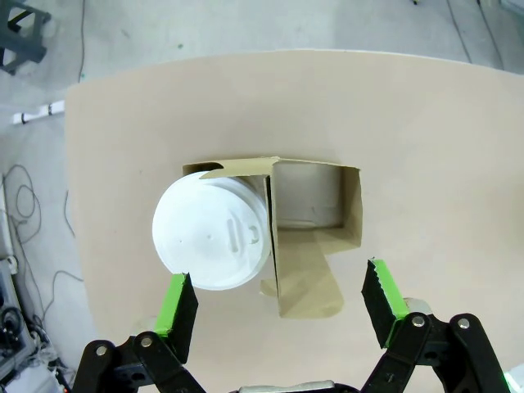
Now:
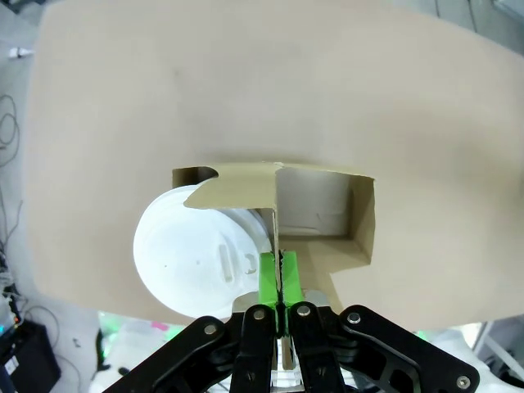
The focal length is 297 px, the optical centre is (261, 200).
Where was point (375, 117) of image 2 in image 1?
[486, 193]
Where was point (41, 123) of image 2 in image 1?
[104, 245]
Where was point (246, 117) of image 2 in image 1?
[373, 220]
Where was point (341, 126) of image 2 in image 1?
[460, 210]
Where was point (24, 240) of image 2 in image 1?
[63, 314]
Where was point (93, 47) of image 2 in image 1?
[158, 144]
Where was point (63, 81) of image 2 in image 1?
[124, 192]
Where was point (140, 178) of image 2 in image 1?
[259, 303]
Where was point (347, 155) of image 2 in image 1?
[466, 238]
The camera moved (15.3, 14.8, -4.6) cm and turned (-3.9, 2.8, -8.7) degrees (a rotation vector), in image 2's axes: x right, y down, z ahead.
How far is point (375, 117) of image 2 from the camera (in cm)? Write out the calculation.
Match in image 1: (486, 193)
Lens distortion: too large to triangulate
Depth by eye ≈ 43.6 cm
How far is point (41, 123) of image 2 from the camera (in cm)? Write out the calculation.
Match in image 1: (104, 245)
Lens distortion: too large to triangulate
Depth by eye ≈ 43.5 cm
